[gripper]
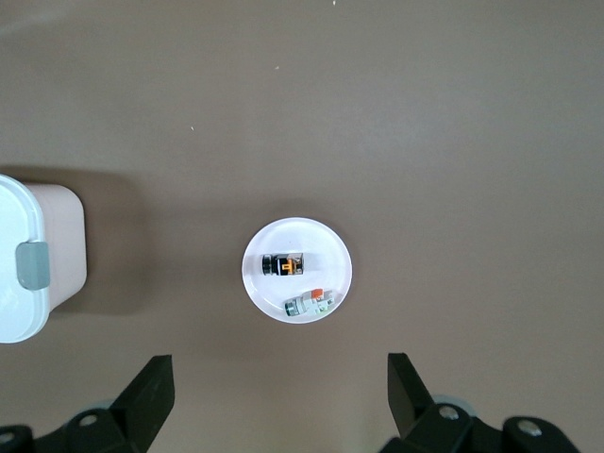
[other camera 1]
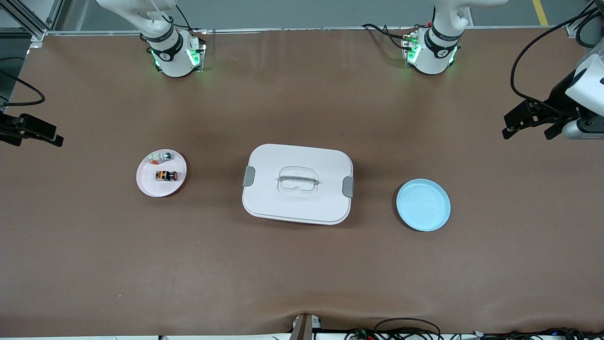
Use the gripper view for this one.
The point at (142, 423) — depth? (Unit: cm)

12.1 centimetres.

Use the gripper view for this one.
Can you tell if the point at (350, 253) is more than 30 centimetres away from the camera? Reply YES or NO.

YES.

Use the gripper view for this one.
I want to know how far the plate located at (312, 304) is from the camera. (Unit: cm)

62.8 centimetres.

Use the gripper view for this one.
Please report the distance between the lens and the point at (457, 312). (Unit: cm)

63.5 centimetres.

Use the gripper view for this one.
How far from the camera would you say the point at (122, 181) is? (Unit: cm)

62.0 centimetres.

